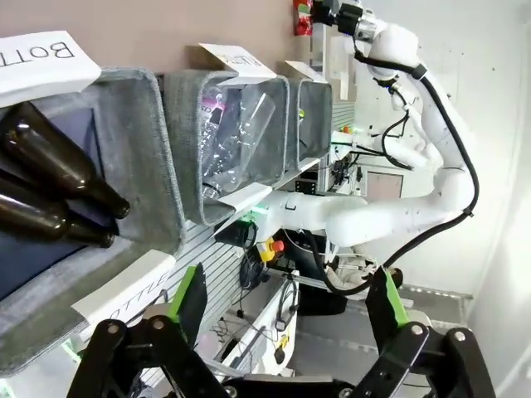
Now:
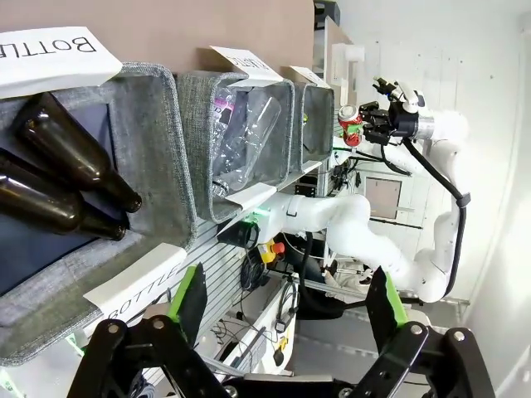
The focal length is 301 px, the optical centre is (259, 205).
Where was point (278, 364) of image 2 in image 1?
[279, 362]
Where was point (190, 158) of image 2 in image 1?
[178, 161]
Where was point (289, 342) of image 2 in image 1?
[291, 340]
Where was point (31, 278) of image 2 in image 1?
[20, 288]
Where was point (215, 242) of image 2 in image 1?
[211, 242]
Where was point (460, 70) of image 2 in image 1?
[461, 63]
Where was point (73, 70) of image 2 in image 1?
[49, 79]
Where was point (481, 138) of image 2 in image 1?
[483, 131]
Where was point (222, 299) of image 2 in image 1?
[221, 299]
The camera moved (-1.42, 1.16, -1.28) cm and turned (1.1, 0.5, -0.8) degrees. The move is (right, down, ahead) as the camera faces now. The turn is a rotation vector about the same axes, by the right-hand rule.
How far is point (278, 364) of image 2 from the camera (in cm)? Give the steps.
In image 1: (279, 362)
Lens distortion: too large to triangulate
Estimated depth ≈ 114.7 cm
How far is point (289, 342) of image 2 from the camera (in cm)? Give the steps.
In image 1: (291, 340)
Lens distortion: too large to triangulate
Estimated depth ≈ 123.0 cm
